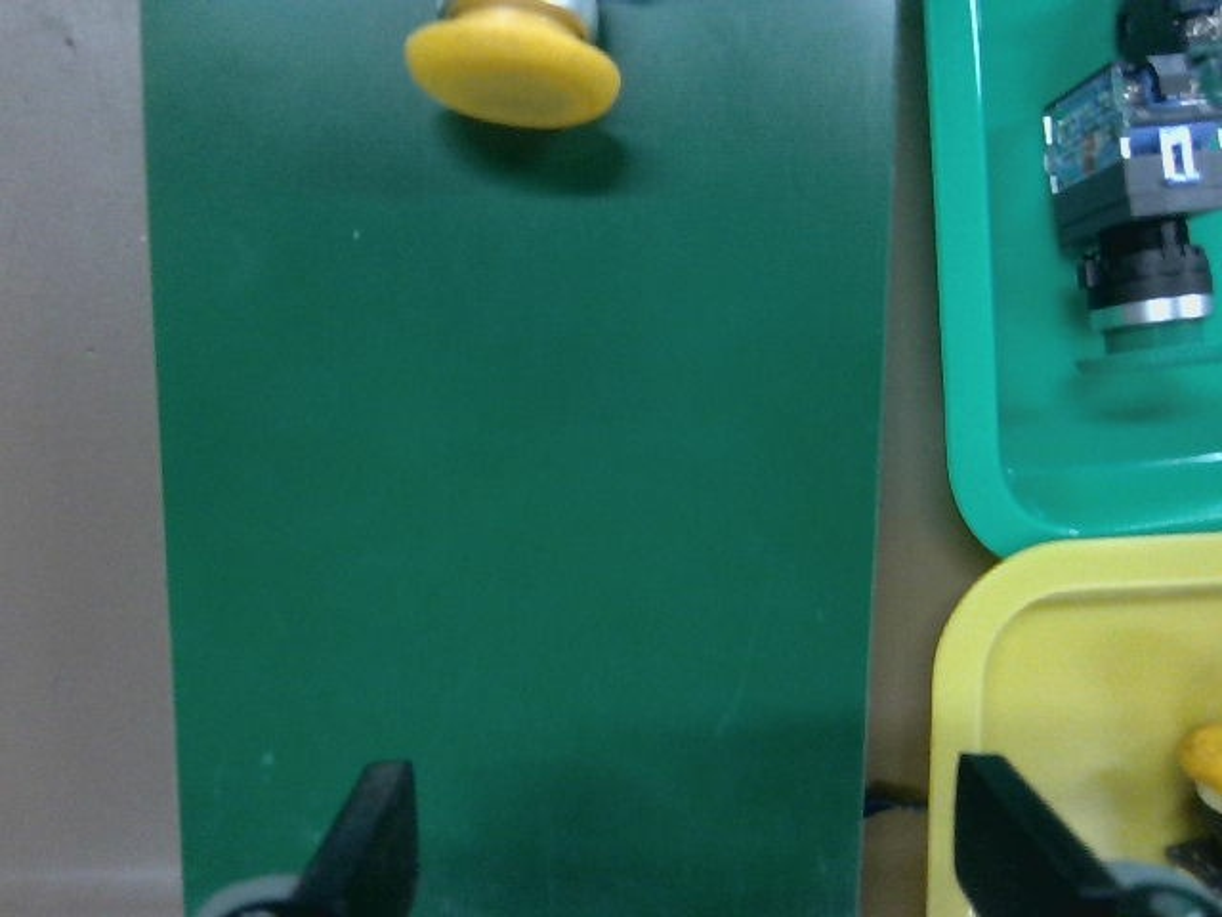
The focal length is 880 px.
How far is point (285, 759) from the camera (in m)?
0.185
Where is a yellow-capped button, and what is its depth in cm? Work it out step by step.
Position in the image: (506, 65)
Edge pixels: (406, 54), (618, 77)
Apparent size = sqrt((618 - 406)^2 + (77 - 54)^2) = 213 px
Physical size ≈ 3.8 cm
Distance from the camera = focal length * physical size / apparent size = 880 * 3.8 / 213 = 15.7 cm
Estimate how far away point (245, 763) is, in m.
0.185
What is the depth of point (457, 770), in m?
0.189
